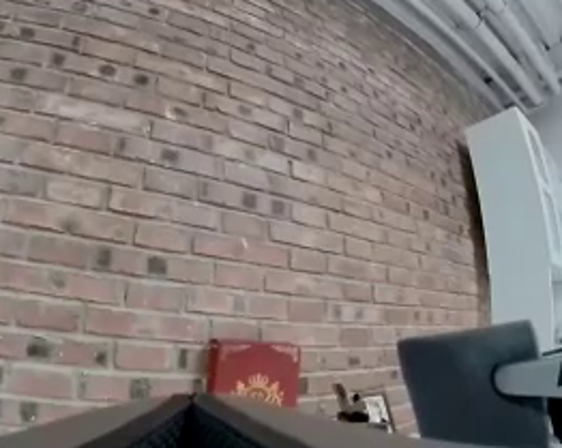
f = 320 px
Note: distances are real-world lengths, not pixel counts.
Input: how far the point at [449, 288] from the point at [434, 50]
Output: Approximately 58.0 in
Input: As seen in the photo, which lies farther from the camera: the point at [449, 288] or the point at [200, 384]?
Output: The point at [449, 288]
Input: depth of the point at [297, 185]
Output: Approximately 33.7 in
